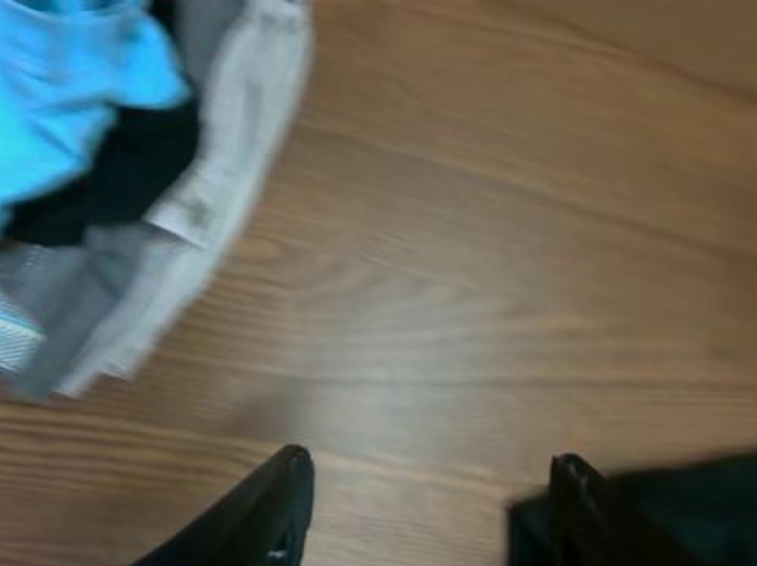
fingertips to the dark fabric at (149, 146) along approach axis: 16.8 centimetres
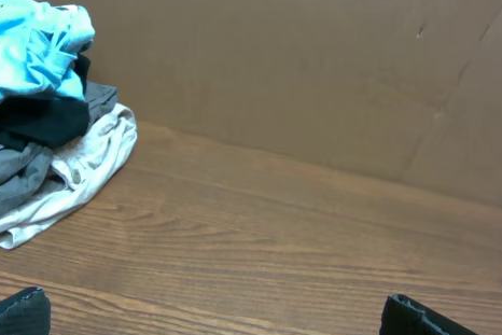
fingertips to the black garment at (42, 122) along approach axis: 25.1 centimetres
